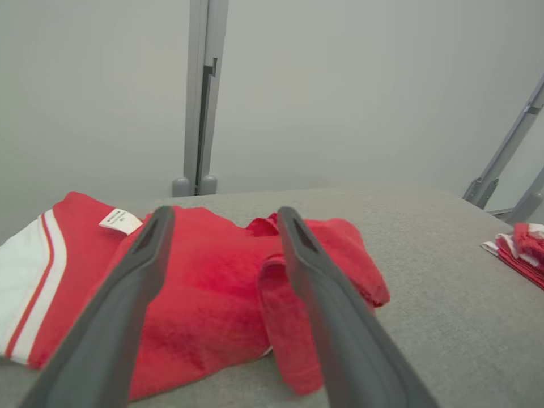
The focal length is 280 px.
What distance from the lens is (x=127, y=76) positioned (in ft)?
1.533

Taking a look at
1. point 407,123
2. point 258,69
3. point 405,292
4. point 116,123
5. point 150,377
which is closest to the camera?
point 150,377

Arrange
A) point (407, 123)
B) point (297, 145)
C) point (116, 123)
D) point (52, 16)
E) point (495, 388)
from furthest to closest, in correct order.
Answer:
point (407, 123) → point (297, 145) → point (116, 123) → point (52, 16) → point (495, 388)

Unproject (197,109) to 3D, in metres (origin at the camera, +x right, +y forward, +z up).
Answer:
(-0.155, 0.561, 0.198)

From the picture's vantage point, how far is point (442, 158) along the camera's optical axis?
97.6cm

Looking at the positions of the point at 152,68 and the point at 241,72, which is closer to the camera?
the point at 152,68

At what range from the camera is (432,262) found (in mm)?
331

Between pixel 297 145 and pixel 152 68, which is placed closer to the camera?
pixel 152 68

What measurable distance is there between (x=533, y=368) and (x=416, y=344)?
0.332 feet

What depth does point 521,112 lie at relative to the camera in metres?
1.010

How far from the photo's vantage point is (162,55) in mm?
476

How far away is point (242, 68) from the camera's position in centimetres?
55.5

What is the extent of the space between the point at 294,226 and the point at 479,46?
3.185 feet

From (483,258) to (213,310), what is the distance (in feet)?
1.120

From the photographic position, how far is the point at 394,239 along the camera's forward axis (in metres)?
0.354

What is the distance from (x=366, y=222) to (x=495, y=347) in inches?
6.83

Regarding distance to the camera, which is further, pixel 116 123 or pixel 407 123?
pixel 407 123

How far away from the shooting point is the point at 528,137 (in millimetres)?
1028

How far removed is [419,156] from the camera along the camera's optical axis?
92.0cm

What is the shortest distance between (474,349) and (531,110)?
1096 mm

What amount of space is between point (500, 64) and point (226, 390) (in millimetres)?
1092

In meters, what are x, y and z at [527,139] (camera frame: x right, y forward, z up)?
(0.883, 1.032, 0.223)

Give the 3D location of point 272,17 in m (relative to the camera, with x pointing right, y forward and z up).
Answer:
(0.002, 0.528, 0.362)
